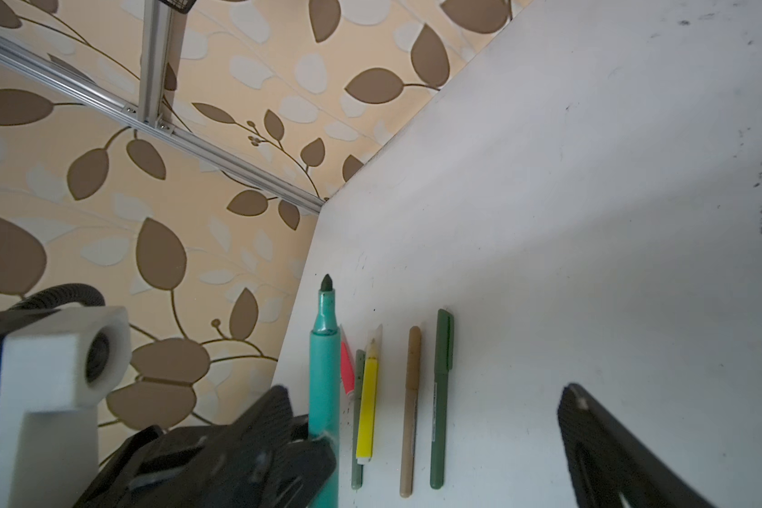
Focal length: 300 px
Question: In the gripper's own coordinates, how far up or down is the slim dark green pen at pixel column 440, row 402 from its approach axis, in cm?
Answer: Down 16.6 centimeters.

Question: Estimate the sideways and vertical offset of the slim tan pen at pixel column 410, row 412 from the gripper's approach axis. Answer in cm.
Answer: Left 1.1 centimeters, down 19.8 centimeters.

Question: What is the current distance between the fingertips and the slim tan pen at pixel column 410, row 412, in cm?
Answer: Approx. 23.9 centimeters.

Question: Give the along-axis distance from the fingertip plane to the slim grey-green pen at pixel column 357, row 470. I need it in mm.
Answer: Approx. 123 millimeters.

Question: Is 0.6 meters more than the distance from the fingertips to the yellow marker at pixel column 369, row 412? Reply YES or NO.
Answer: YES.

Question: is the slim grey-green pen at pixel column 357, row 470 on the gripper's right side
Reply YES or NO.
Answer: NO.

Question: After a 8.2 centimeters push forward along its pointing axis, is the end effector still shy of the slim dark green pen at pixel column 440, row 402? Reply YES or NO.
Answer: YES.

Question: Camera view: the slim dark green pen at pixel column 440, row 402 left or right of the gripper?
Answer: Right.

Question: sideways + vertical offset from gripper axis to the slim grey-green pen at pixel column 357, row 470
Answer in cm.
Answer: Left 7.0 centimeters, down 27.4 centimeters.

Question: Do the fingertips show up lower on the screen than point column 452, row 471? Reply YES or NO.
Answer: NO.

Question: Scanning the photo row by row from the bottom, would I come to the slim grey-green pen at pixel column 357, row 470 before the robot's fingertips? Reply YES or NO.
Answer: YES.

